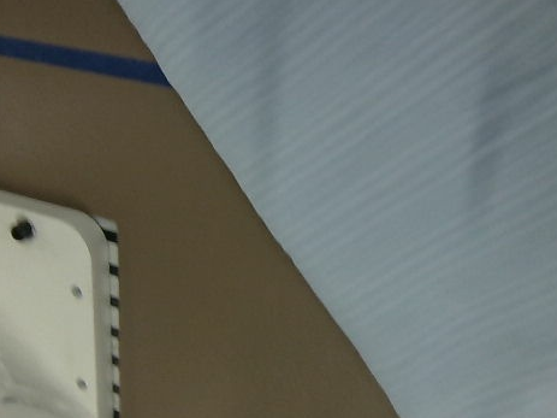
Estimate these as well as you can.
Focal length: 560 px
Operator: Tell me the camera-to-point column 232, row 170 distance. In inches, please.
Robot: 10.1
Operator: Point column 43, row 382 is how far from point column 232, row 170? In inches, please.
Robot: 7.6
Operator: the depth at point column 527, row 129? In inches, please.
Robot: 8.0
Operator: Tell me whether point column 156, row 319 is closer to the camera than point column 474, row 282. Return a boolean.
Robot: False
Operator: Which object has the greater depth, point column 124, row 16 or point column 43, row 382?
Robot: point column 43, row 382
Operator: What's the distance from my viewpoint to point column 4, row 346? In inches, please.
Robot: 13.6
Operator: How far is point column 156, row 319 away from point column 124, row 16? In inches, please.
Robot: 6.1
